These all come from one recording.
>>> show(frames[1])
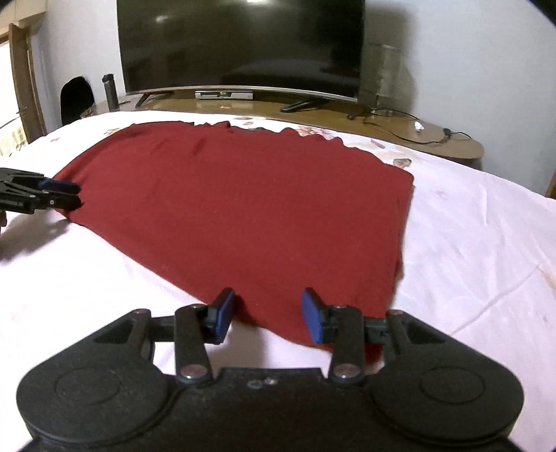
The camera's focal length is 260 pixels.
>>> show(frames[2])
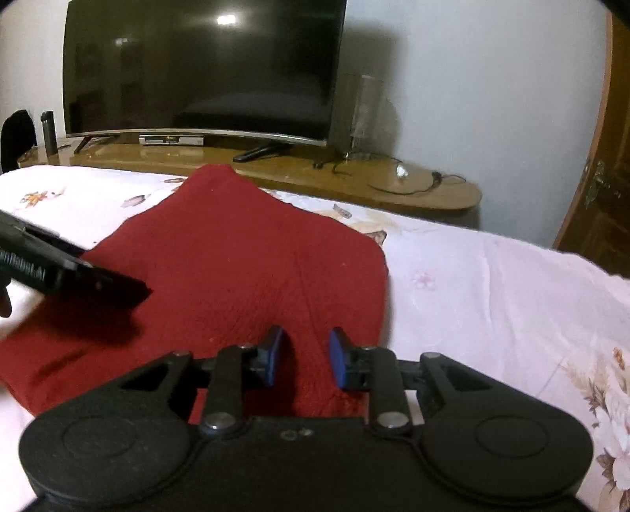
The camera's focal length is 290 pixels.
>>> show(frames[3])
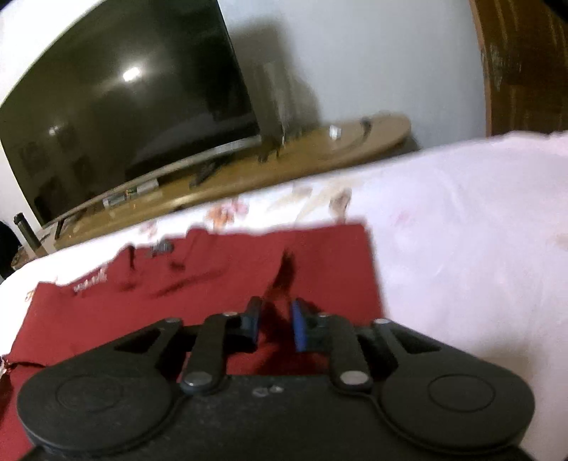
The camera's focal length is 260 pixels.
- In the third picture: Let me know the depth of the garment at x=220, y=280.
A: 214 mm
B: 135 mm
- A
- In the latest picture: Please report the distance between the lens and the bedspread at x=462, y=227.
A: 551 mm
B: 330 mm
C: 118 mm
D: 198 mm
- D
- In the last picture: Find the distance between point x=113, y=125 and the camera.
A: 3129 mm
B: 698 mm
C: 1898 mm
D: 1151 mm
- B
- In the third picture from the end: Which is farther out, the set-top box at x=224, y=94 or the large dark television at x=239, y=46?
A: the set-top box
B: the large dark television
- A
